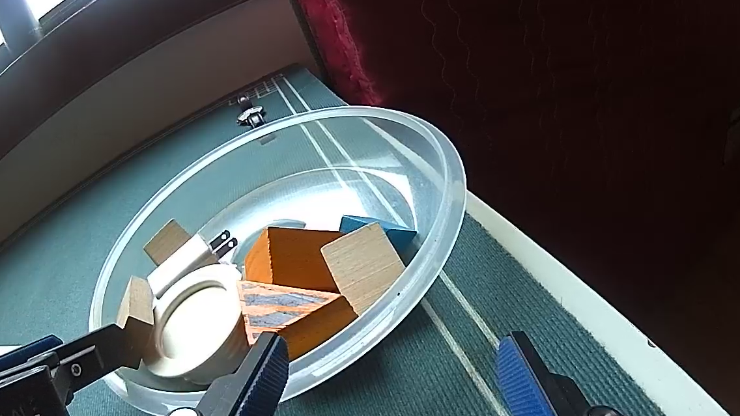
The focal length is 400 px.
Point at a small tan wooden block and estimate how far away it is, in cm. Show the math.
Position in the image: (362, 261)
Opposite edges: (336, 283), (393, 249)
Span in the image = √((393 − 336)² + (283 − 249)²) = 66 px
True span ≈ 3.0 cm
Depth = focal length × true span / span in the image = 400 × 3.0 / 66 = 18.2 cm
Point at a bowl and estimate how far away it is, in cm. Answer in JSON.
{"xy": [319, 166], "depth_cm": 29.5}
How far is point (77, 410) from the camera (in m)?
0.17
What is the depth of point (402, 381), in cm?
15.4
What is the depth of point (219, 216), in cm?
28.1
